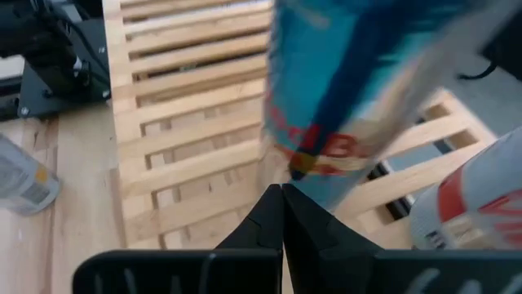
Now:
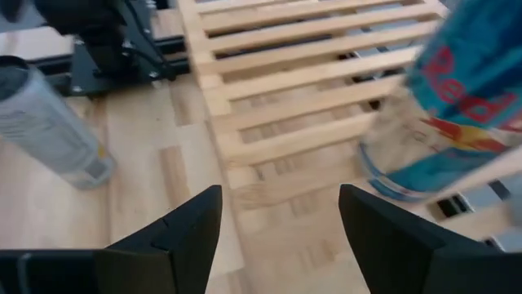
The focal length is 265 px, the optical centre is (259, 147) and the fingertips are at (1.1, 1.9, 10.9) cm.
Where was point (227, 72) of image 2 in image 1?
[145, 94]
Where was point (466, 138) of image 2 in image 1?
[307, 163]
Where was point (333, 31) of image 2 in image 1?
[254, 49]
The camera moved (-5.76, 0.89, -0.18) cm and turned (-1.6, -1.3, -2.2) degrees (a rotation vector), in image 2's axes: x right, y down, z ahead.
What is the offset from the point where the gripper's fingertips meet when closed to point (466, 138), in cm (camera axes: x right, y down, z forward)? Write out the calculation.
Same point in image 1: (307, 163)
Lens distortion: small
With the camera's turn undone = (307, 163) rotated by (1.6, 1.3, 2.2) degrees = (313, 158)
Disparity in x = 313 - 466 = -153 px
Pixels from centre = 313 - 259 = 54 px
Depth = (focal length · move right - pixels from centre · move ahead) / disparity = (265 · (-5.76) - 54 · (-0.18)) / (-153) = (-1526.4 - (-9.72)) / (-153) = -1516.68 / (-153) = 9.9 cm
Right of the camera ≈ 7.9 cm
Down from the camera ≈ -0.4 cm
From the fingertips = (right, down, depth) - fingertips = (7.9, -0.4, 9.9) - (1.1, 1.9, 10.9) = (6.8, -2.3, -1.0) cm
Between the fingers? no
